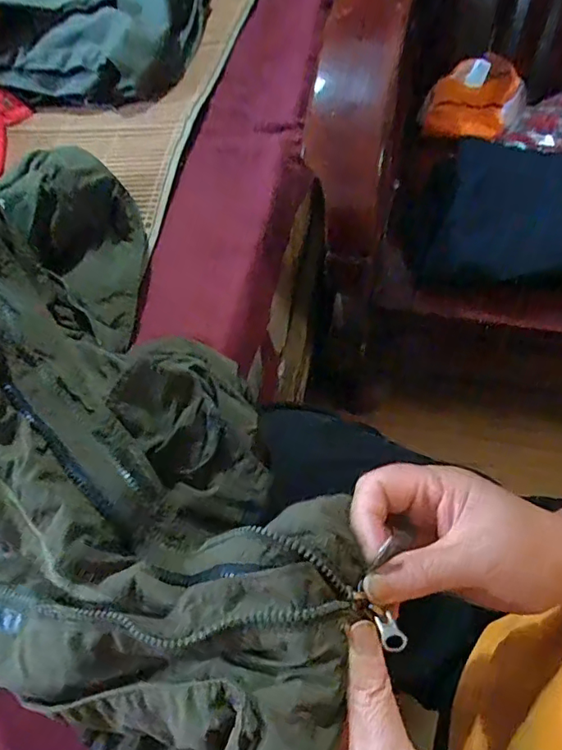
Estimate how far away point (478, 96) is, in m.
0.763
